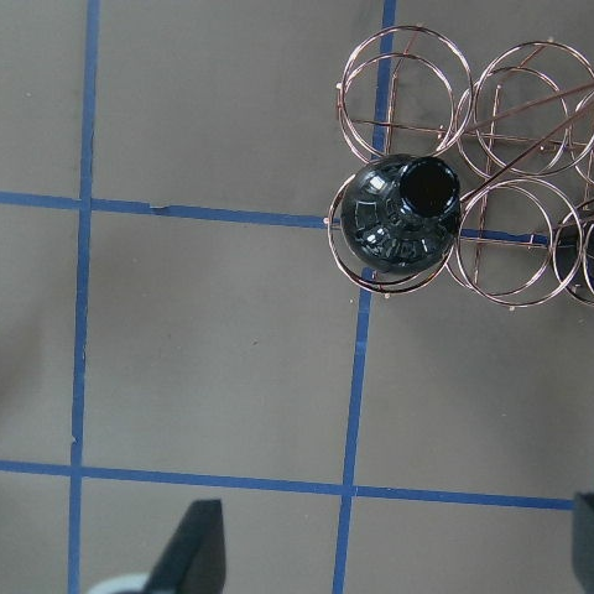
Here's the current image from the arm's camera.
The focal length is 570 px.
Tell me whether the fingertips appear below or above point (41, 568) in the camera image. above
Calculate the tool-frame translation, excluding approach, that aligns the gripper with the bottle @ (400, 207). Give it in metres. 0.008 to the right / 0.089 up
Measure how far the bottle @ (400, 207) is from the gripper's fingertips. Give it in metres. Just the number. 0.128
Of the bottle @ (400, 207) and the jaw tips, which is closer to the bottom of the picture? the jaw tips
